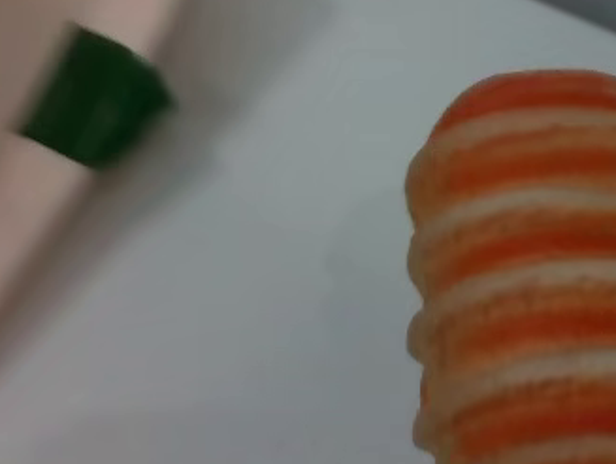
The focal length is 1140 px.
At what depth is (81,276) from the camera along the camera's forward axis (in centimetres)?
35.5

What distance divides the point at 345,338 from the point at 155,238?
7.3cm

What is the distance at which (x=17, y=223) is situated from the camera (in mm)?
351

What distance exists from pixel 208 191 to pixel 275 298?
1.90 inches

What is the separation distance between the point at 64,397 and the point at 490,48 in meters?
0.171

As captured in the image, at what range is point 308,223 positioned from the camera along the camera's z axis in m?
0.347

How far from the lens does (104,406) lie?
1.078ft

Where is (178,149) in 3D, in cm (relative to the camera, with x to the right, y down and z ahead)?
(-4.3, -2.7, 37.6)

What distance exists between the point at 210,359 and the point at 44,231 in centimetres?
7.0

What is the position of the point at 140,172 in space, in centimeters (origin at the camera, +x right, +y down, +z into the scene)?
(-5.4, -1.9, 37.4)

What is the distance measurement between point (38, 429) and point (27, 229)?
60 mm

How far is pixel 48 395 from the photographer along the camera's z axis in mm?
335

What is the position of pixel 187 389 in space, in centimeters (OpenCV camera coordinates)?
(-3.3, 4.4, 32.5)

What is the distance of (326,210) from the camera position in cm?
34.9

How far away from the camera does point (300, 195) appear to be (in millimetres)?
354

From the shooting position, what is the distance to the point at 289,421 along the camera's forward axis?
12.31 inches

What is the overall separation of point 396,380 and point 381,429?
0.047 ft

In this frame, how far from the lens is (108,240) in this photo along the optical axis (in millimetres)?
361
